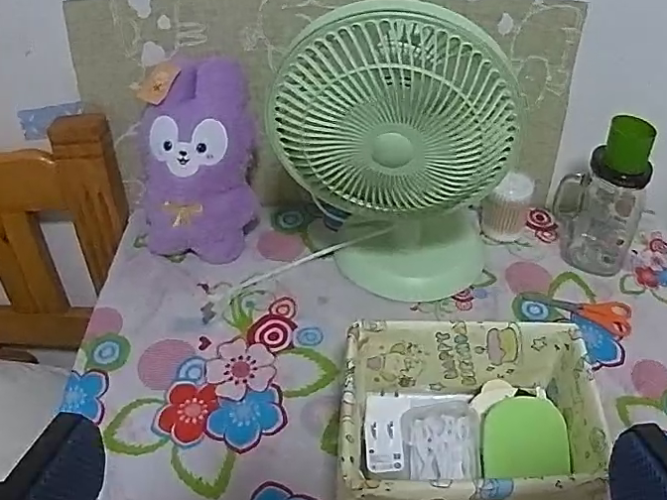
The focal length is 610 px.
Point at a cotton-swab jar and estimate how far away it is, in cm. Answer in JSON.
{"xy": [510, 206], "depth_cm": 70.5}
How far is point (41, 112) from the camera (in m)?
0.683
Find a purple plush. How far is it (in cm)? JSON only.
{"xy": [198, 162], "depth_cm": 63.8}
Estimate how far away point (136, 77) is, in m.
0.668
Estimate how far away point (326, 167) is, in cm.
52.1
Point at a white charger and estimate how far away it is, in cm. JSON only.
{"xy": [383, 437], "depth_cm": 45.3}
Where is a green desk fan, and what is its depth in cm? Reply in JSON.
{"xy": [396, 147], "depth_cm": 48.5}
